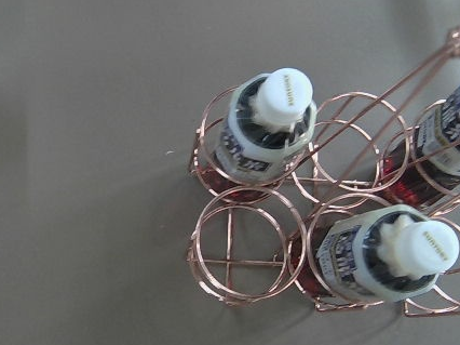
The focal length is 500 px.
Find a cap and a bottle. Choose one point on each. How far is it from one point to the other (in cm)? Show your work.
Cap: pixel (415, 249), depth ≈ 33.3 cm
Bottle: pixel (389, 253), depth ≈ 34.9 cm
Difference across the image ≈ 1.2 cm
Depth difference = 34.9 − 33.3 = 1.6 cm
Straight-line distance = √(difference across the image² + depth difference²) = √(1.2² + 1.6²) = 2.0 cm
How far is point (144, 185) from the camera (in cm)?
49.9
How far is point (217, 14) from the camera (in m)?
0.552
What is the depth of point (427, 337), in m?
0.485
